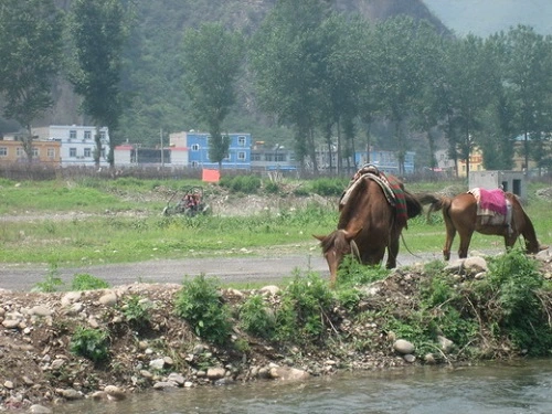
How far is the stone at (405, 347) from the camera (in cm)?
1545.3
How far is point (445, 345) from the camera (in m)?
15.695
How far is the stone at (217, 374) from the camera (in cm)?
1418.8
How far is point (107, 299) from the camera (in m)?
14.586
